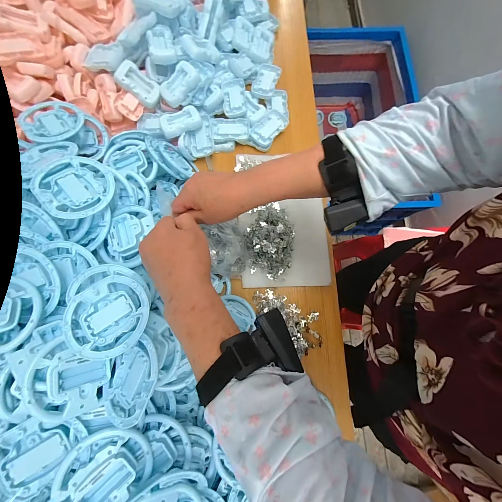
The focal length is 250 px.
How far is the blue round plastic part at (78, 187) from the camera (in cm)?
37.1
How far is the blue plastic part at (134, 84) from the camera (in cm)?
51.5
